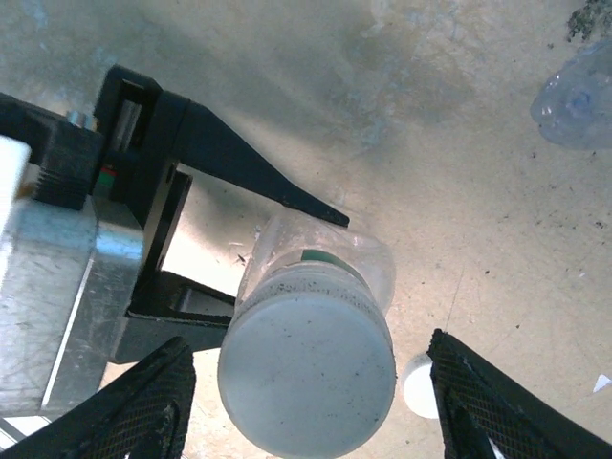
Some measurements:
From the end effector fingertips to the white bottle cap located at (307, 363) it is 1.8 cm.
